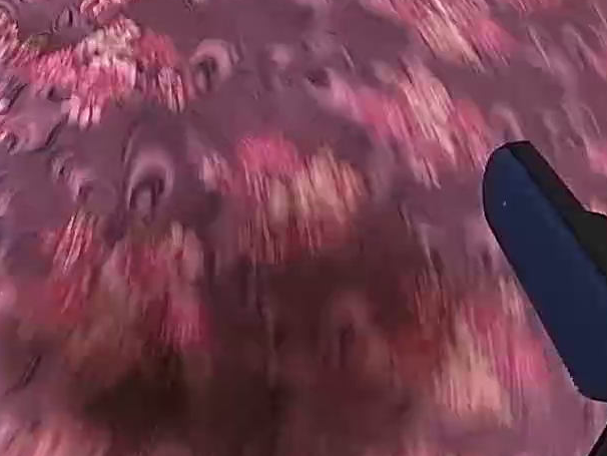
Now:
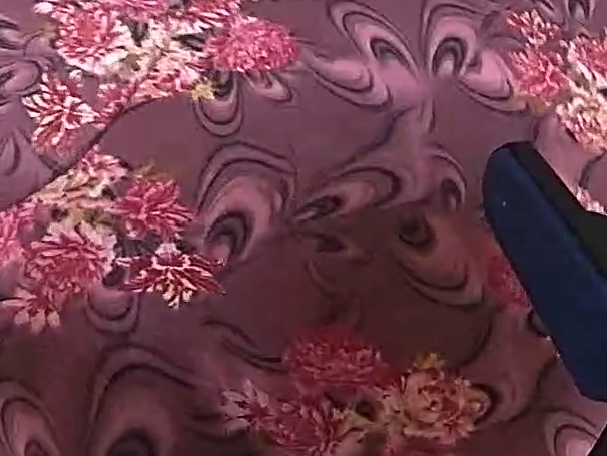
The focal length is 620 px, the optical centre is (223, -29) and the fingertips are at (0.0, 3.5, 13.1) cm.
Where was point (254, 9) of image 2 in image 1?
out of view
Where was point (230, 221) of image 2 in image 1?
[205, 62]
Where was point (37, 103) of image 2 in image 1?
out of view
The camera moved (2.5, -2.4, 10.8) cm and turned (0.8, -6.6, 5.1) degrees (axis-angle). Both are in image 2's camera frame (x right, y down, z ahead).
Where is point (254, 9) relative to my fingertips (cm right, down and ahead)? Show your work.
In image 1: out of view, so can't triangulate
Depth ≈ 20.4 cm
Right of the camera = (x - centre x) × depth / focal length = (254 - 223) × 20.4 / 620 = 1.0 cm
Down from the camera = (y - centre y) × depth / focal length = (9 - (-29)) × 20.4 / 620 = 1.3 cm
From the fingertips = (right, down, depth) - fingertips = (1.0, 1.3, 20.4) - (0.0, 3.5, 13.1) = (1.0, -2.2, 7.3) cm
Between the fingers? no
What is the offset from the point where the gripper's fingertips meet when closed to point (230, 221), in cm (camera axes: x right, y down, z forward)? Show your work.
In image 1: (205, 62)
Lens distortion: too large to triangulate
Depth ≈ 15.3 cm
Right of the camera ≈ 0.2 cm
Down from the camera ≈ 6.5 cm
From the fingertips = (right, down, depth) - fingertips = (0.2, 6.5, 15.3) - (0.0, 3.5, 13.1) = (0.2, 3.0, 2.2) cm
Between the fingers? no
